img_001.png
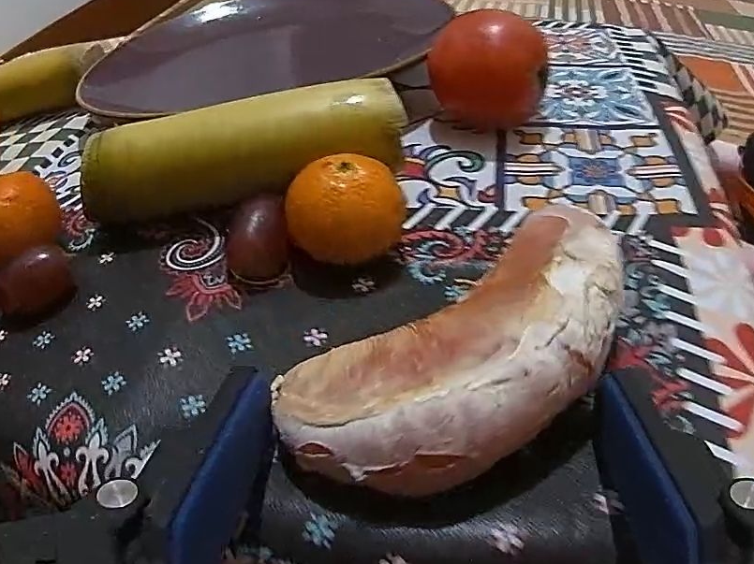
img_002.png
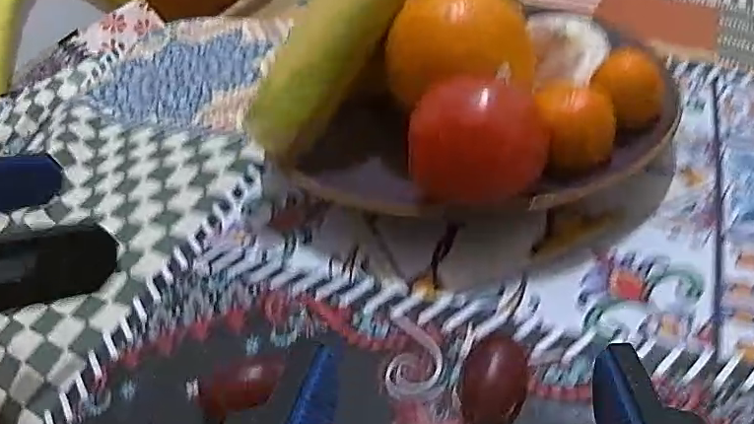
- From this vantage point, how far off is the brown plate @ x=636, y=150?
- Approx. 231 millimeters.
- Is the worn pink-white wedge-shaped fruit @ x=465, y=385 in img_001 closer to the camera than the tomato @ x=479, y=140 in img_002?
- Yep.
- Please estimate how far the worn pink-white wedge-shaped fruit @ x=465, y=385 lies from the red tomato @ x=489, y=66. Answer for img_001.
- Approx. 137 millimeters.
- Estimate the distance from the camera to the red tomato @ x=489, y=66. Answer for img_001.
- Approx. 204 millimeters.
